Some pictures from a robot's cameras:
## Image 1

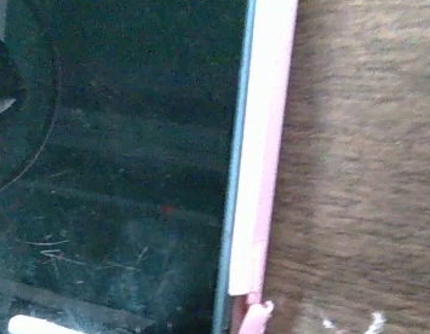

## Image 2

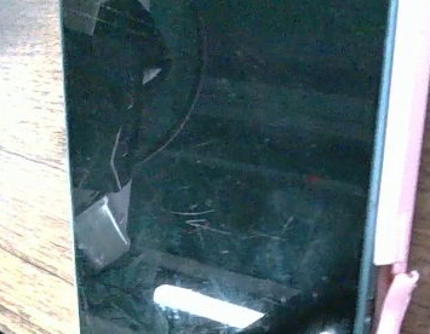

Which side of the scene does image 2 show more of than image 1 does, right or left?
left
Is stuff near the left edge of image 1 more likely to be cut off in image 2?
no
